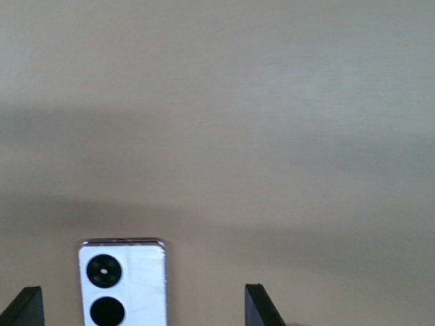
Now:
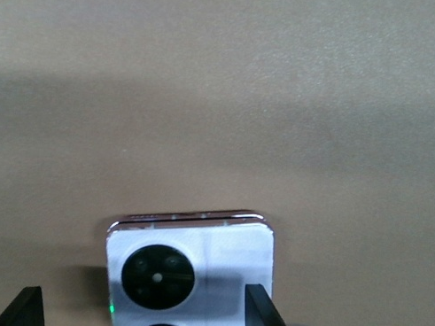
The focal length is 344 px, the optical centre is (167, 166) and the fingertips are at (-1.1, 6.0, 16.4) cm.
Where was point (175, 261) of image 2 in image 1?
[112, 263]
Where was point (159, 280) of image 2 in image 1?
[105, 273]
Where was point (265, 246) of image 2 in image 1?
[158, 257]
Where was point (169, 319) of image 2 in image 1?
[111, 294]
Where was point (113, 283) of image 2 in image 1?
[82, 273]
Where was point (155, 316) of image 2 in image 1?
[103, 292]
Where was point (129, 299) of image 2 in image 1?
[90, 282]
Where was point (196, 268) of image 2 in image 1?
[123, 267]
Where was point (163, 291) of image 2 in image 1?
[107, 279]
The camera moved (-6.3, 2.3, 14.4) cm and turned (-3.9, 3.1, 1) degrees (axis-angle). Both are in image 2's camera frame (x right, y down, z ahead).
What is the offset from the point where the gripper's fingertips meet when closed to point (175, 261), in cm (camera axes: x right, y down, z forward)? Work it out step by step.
Same point in image 1: (112, 263)
Lens distortion: small
Without the rotation = (112, 263) rotated by (3.9, -3.1, -1) degrees = (95, 240)
Disparity in x = 95 − 175 = -80 px
Pixels from centre = 95 − 167 = -72 px
Depth = (focal length × move right − pixels from centre × move ahead) ÷ disparity = (344 × (-6.3) − (-72) × 14.4) ÷ (-80) = (-2167.2 − (-1036.8)) ÷ (-80) = -1130.4 ÷ (-80) = 14.1 cm
Right of the camera = (x − centre x) × depth ÷ focal length = (175 − 167) × 14.1 ÷ 344 = 0.3 cm
Down from the camera = (y − centre y) × depth ÷ focal length = (261 − 166) × 14.1 ÷ 344 = 3.9 cm
From the fingertips = (right, down, depth) − fingertips = (0.3, 3.9, 14.1) − (-1.1, 6.0, 16.4) = (1.4, -2.1, -2.3) cm
Would the fingertips close on that exact spot? no
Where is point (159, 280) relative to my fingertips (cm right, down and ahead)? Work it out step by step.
Same point in image 1: (105, 273)
Lens distortion: small
Without the rotation = (105, 273) rotated by (3.9, -3.1, -1) degrees = (89, 250)
Disparity in x = 89 − 159 = -70 px
Pixels from centre = 89 − 167 = -78 px
Depth = (focal length × move right − pixels from centre × move ahead) ÷ disparity = (344 × (-6.3) − (-78) × 14.4) ÷ (-70) = (-2167.2 − (-1123.2)) ÷ (-70) = -1044 ÷ (-70) = 14.9 cm
Right of the camera = (x − centre x) × depth ÷ focal length = (159 − 167) × 14.9 ÷ 344 = -0.3 cm
Down from the camera = (y − centre y) × depth ÷ focal length = (280 − 166) × 14.9 ÷ 344 = 4.9 cm
From the fingertips = (right, down, depth) − fingertips = (-0.3, 4.9, 14.9) − (-1.1, 6.0, 16.4) = (0.8, -1.1, -1.5) cm
Would the fingertips close on that exact spot? maybe
